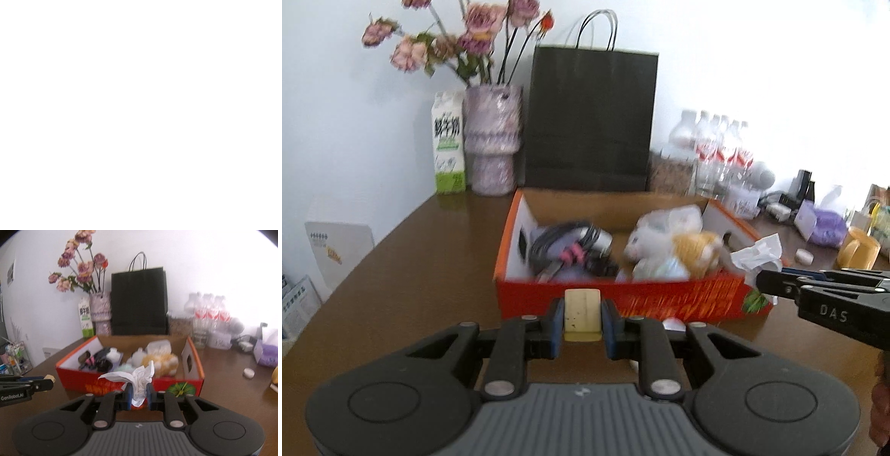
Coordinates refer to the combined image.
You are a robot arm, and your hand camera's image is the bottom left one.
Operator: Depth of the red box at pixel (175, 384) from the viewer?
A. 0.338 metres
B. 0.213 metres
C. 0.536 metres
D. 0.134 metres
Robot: B. 0.213 metres
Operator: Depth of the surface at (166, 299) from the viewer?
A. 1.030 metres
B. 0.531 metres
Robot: B. 0.531 metres
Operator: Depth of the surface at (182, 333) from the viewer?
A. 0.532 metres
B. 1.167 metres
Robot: A. 0.532 metres
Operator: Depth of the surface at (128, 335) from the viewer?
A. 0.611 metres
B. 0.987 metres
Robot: A. 0.611 metres
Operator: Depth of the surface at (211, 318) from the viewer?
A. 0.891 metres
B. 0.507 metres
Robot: B. 0.507 metres
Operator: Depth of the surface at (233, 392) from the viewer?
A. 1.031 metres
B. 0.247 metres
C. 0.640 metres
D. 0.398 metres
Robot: B. 0.247 metres
